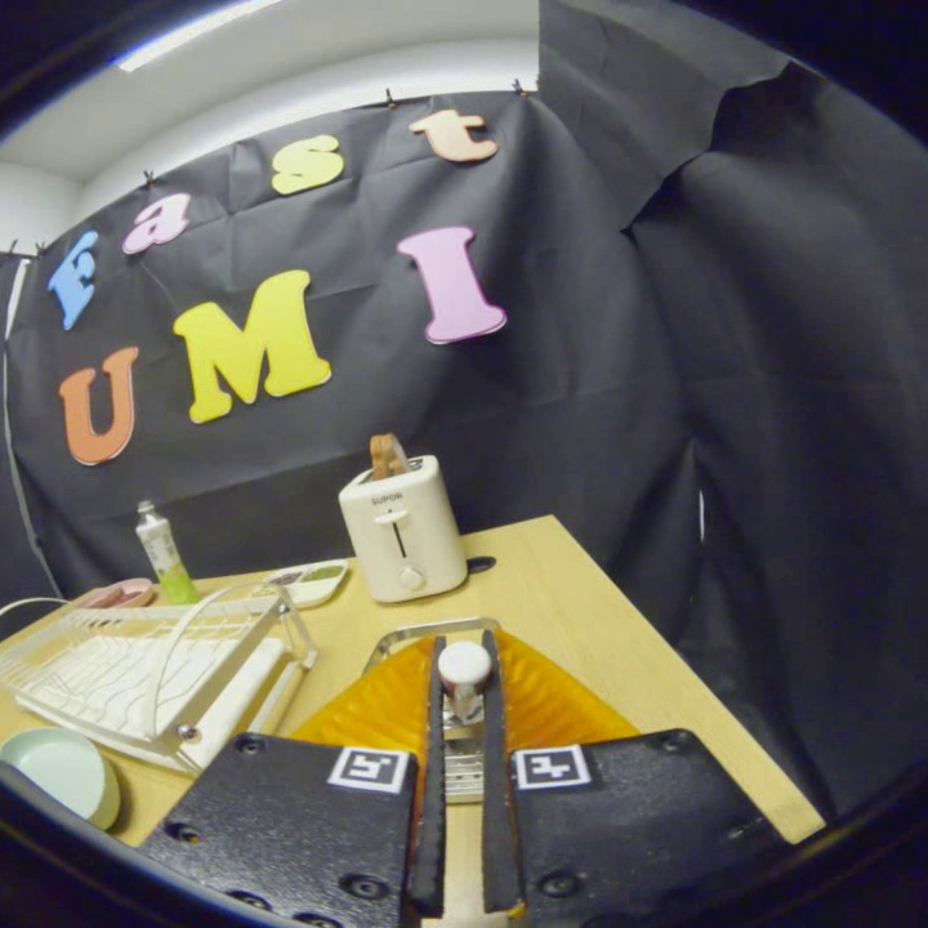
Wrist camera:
Side to side, the width of the cream toaster is about 12.0 centimetres.
The small white tray near (x=311, y=581) lies at a distance from the wooden counter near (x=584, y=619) of about 40.4 centimetres.
From the viewpoint of this photo, the wooden counter is 33.2 centimetres away.
Of the cream toaster and the spoon, the more distant from the viewpoint is the cream toaster.
